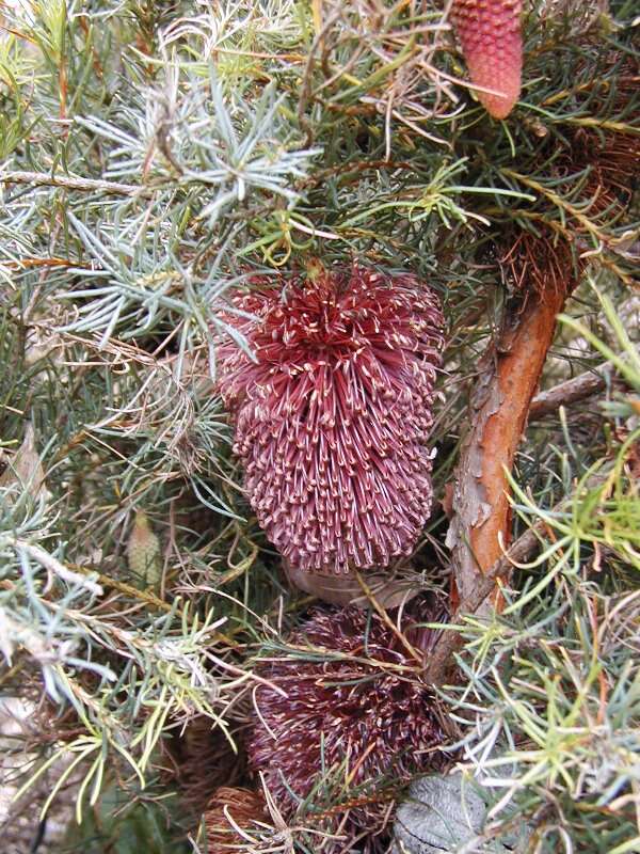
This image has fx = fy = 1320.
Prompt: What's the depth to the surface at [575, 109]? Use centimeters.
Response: 31.6

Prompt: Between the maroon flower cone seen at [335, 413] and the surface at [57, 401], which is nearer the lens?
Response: maroon flower cone seen at [335, 413]

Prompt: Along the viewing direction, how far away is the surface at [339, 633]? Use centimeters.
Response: 36.1

